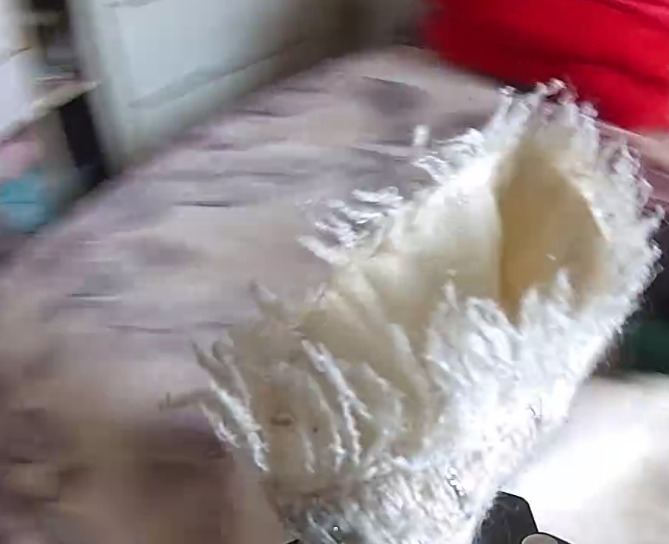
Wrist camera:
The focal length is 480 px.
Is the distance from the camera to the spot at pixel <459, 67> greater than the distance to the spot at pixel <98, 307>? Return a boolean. true
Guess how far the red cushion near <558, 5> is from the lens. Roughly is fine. 815 mm
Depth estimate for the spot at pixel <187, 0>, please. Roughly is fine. 1377 mm
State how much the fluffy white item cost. I can't tell its price from the photo.
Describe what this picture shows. A fluffy, fringed white and cream fabric item is held up close to the camera, with a blurred grey-brown surface, a bright red object and pale furniture-like panels behind it.
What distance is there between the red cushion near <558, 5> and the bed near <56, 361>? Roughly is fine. 1072 mm
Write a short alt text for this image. A fringed, cream-white fluffy item in front of a blurry room.
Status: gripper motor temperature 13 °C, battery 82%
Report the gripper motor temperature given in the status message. 13 °C
